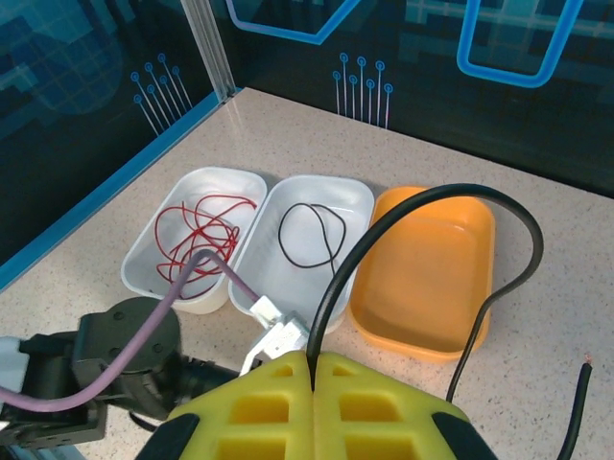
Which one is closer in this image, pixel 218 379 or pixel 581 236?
pixel 218 379

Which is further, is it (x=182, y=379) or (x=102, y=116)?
(x=102, y=116)

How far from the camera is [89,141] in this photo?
0.717 m

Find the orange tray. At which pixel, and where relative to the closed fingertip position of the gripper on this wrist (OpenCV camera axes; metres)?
[431,269], offset (0.174, 0.017, 0.444)

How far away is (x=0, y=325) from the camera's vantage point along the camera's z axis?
582 millimetres

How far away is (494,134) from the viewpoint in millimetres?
619

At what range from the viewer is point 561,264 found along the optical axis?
0.518 m

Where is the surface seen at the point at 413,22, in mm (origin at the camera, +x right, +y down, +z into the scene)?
(161, -322, 566)

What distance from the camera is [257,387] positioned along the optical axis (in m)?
0.072

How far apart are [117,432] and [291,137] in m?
0.570

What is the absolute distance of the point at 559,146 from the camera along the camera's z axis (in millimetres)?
569

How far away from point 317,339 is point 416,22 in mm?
611

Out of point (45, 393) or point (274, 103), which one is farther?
point (274, 103)

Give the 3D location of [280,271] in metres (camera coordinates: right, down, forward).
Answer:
(-0.042, 0.057, 0.569)

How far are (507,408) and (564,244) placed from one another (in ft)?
0.847

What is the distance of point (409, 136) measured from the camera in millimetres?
715

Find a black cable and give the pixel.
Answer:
(450, 192)

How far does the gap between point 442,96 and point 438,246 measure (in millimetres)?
260

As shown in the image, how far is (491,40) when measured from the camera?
1.711 feet
